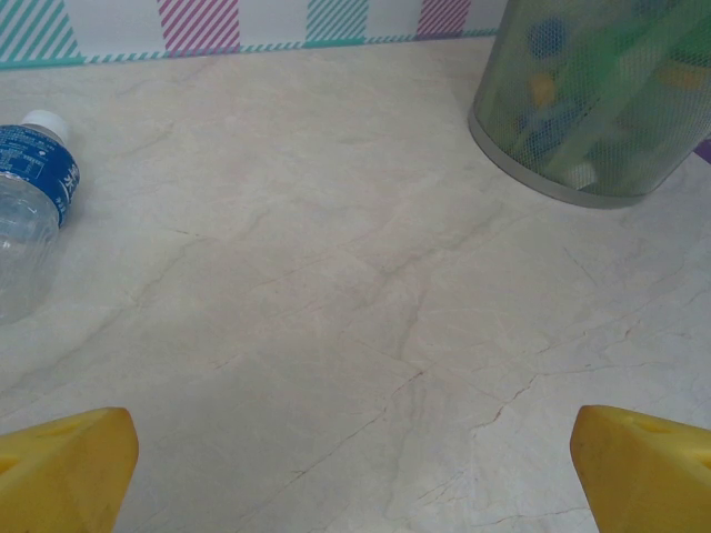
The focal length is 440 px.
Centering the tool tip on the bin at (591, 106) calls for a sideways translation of 20 cm to the right.
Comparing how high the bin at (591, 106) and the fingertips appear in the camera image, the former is higher.
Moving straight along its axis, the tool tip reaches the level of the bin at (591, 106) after 31 cm.
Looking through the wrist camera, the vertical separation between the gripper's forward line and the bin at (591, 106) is 4 cm up.
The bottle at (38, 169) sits 28 cm from the gripper's fingertips.
